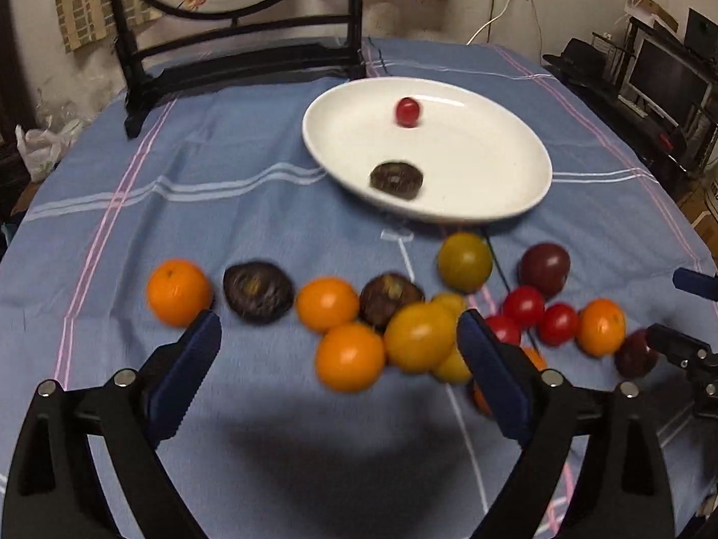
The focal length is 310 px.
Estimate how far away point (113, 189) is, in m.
0.278
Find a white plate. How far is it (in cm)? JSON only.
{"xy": [484, 166], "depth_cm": 29.1}
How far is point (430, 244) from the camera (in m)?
0.232
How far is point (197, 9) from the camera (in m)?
0.313
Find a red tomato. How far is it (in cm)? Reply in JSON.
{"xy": [524, 306], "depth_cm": 17.0}
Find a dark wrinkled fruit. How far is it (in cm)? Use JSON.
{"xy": [259, 292], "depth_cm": 18.5}
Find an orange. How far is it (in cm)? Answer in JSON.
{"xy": [177, 290], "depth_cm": 17.0}
